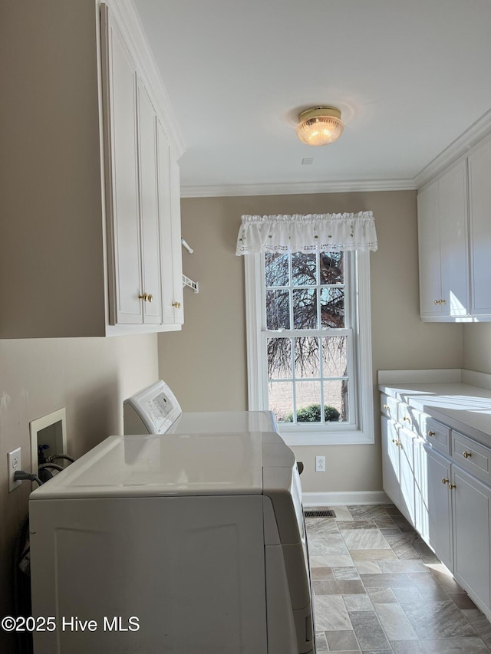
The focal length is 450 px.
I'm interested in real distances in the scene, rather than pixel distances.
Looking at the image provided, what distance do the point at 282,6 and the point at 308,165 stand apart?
152cm

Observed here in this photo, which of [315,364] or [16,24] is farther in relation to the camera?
[315,364]

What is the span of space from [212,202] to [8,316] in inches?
94.1

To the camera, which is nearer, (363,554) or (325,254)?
(363,554)

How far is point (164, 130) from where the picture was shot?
6.63ft

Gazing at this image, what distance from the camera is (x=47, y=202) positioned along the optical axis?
111 cm

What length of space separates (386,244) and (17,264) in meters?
2.76

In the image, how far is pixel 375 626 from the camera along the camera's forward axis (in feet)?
6.70

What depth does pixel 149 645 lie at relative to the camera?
3.32ft

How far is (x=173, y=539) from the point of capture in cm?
100

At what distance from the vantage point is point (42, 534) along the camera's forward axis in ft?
3.29

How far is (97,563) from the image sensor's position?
1.01m

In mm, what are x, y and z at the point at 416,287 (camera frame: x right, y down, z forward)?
(1264, -294, 3320)

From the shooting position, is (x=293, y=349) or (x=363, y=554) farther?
(x=293, y=349)

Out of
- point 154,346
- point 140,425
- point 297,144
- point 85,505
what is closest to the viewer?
point 85,505

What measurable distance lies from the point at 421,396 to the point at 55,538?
233cm

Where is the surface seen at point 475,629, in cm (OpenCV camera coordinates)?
(102, 135, 200)

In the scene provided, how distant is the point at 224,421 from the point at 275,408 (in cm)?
146

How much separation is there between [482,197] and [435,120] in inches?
18.6

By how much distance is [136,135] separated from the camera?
4.71ft

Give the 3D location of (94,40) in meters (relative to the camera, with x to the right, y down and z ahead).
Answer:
(-0.37, -0.70, 1.11)

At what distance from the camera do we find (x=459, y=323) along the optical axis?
10.8 feet

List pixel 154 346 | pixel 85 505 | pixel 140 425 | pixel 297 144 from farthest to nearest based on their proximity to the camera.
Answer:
pixel 154 346
pixel 297 144
pixel 140 425
pixel 85 505
